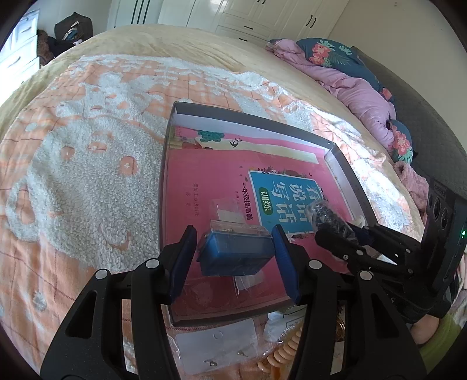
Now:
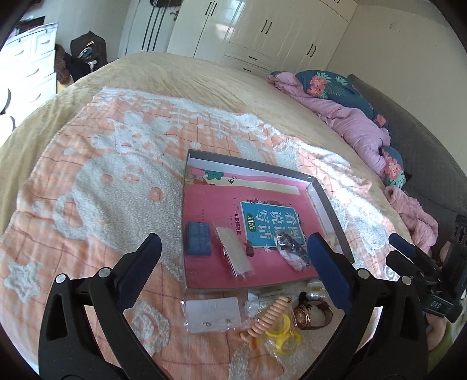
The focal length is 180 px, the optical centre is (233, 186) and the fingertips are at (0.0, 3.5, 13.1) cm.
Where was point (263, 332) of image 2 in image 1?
[288, 361]
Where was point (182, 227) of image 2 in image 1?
[163, 212]
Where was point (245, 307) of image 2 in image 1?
[265, 331]
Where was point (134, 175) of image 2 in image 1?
[100, 143]
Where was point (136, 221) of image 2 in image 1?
[97, 208]
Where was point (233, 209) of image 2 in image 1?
[240, 182]
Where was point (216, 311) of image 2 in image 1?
[223, 343]
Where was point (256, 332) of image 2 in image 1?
[280, 361]
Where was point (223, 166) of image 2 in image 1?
[222, 125]
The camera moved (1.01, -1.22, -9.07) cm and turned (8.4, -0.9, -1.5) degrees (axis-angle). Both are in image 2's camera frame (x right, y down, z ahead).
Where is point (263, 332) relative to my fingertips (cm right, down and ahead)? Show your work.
Same point in image 1: (288, 361)
Lens distortion: too large to triangulate
Estimated depth ≈ 16.0 cm
Right of the camera ≈ 3.6 cm
Down from the camera ≈ 17.4 cm
From the fingertips = (right, down, depth) - fingertips = (3.6, 17.4, 16.0) - (0.0, 3.5, 13.1) = (3.6, 13.9, 2.9) cm
Between the fingers? no
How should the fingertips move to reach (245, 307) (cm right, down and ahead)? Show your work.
Same point in image 1: (265, 331)
Lens distortion: too large to triangulate
Estimated depth ≈ 19.2 cm
Right of the camera ≈ 1.6 cm
Down from the camera ≈ 15.5 cm
From the fingertips = (right, down, depth) - fingertips = (1.6, 15.5, 19.2) - (0.0, 3.5, 13.1) = (1.6, 12.0, 6.1) cm
Between the fingers? no
